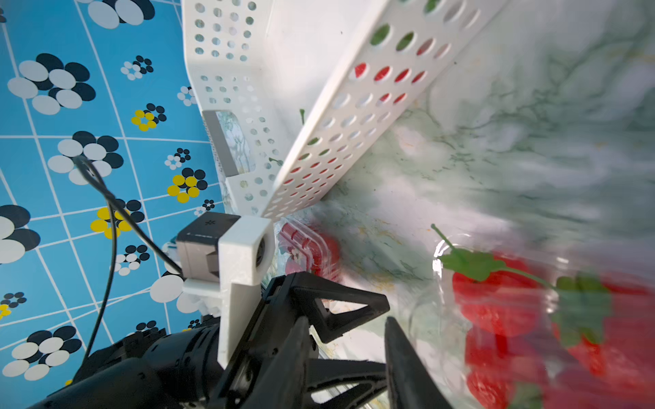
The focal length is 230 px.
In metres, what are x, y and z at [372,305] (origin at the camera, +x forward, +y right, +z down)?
(0.182, 0.029, 0.077)

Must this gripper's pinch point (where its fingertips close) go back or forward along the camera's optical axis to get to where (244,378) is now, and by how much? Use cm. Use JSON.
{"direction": "forward", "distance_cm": 4.3}

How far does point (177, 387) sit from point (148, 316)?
0.64 meters

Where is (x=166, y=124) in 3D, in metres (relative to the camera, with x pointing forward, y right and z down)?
(0.593, -0.442, -0.186)

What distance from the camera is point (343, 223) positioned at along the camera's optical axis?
220mm

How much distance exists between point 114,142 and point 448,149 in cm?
71.6

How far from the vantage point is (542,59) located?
99 mm

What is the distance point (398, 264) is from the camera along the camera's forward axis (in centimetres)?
18.0

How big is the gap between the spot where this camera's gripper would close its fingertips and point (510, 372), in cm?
8.9

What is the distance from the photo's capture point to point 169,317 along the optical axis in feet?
2.18

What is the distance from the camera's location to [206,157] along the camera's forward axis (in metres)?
0.67

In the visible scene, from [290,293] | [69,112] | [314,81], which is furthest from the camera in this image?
[69,112]

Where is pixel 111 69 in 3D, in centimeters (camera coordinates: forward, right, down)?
(51.3, -50.7, -27.7)

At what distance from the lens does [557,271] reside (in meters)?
0.11

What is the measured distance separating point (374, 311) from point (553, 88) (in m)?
0.17

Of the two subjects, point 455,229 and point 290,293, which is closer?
point 455,229

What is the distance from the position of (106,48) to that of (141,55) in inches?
2.36

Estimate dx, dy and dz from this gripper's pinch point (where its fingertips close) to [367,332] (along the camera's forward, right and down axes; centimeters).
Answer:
(13.8, 3.2, 7.4)

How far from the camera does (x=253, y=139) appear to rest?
257 millimetres

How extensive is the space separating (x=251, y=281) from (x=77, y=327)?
29.37 inches

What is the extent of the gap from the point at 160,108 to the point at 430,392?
75.2 centimetres

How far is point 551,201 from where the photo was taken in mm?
106

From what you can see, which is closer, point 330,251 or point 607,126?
point 607,126

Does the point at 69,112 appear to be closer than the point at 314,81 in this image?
No

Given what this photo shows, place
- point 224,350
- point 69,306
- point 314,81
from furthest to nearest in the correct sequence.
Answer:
point 69,306 → point 314,81 → point 224,350

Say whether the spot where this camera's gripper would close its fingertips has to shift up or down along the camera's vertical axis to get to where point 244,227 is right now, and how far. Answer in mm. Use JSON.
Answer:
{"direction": "up", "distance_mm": 36}

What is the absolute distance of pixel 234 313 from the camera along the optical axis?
13.9 cm
